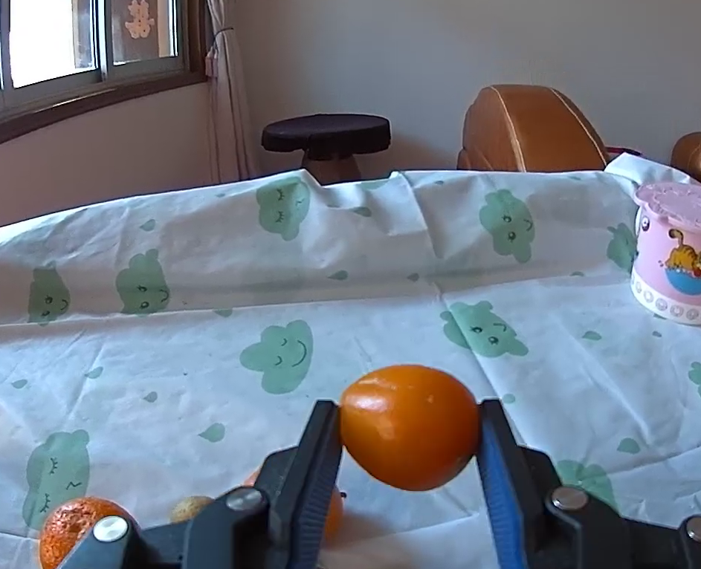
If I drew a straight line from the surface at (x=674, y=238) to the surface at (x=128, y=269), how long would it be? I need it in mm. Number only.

399

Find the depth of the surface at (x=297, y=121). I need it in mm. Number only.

2155

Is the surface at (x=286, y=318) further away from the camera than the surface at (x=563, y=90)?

no

